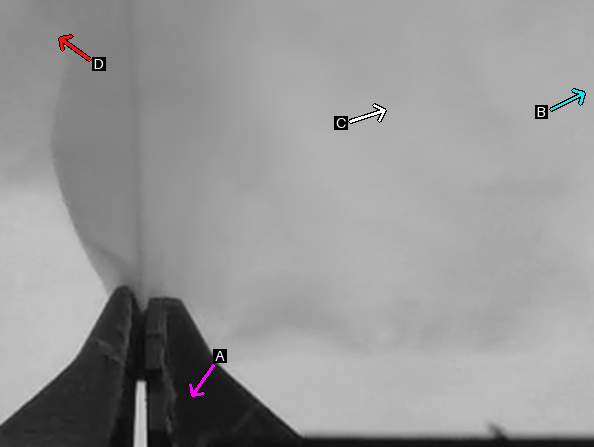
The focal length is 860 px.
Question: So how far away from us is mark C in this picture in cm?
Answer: 19.3 cm.

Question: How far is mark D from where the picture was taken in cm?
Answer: 16.3 cm.

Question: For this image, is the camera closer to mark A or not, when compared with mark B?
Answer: Yes.

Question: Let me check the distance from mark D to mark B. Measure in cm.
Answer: 12.1 cm.

